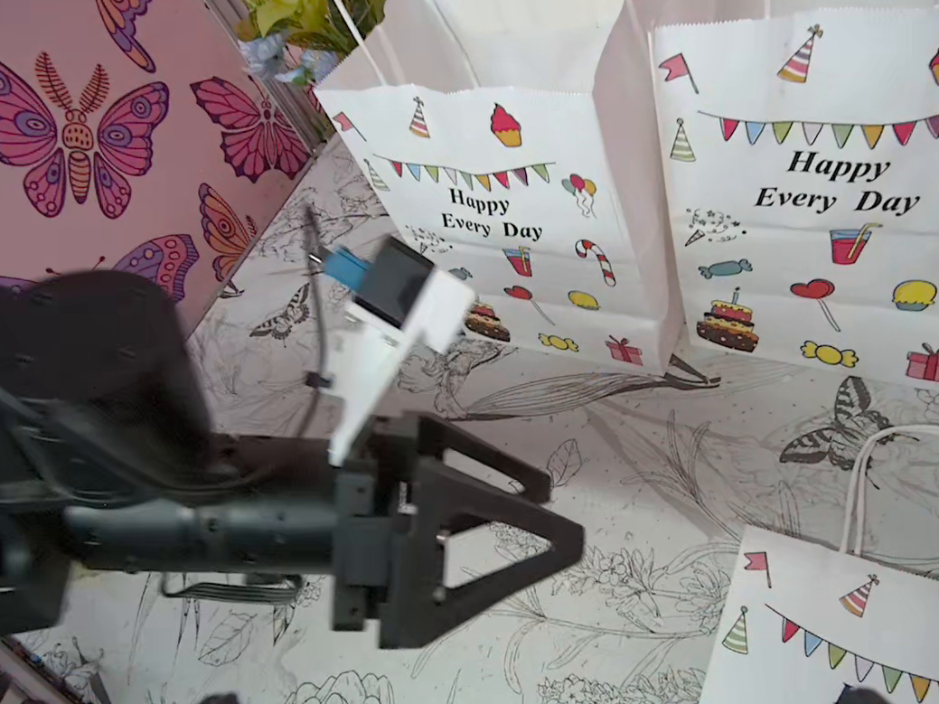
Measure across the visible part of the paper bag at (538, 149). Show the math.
True size ≈ 21.2 cm
Endpoints: (351, 152), (653, 148)
Size in the image = sqrt((653 - 351)^2 + (152 - 148)^2) = 302 px
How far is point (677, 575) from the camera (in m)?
0.443
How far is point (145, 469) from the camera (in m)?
0.200
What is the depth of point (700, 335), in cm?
51.9
